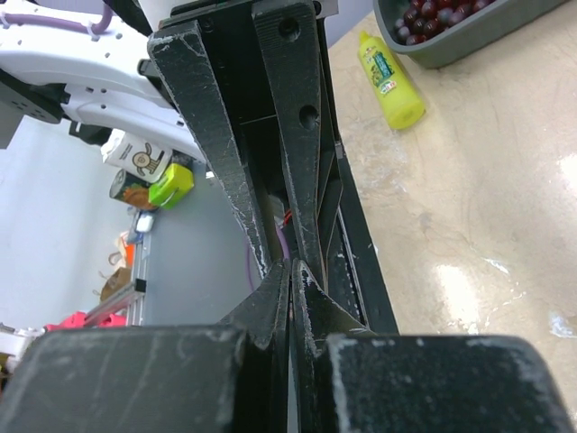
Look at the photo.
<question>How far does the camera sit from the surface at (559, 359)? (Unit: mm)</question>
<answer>about 287mm</answer>
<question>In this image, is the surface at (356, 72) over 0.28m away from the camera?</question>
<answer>yep</answer>
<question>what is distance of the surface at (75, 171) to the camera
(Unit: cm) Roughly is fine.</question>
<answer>about 247cm</answer>
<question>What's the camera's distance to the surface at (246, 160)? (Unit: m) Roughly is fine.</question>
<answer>about 0.15m</answer>
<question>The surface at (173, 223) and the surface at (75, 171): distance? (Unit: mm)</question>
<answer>about 2123mm</answer>
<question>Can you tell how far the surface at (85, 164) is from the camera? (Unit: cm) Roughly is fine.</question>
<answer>about 254cm</answer>
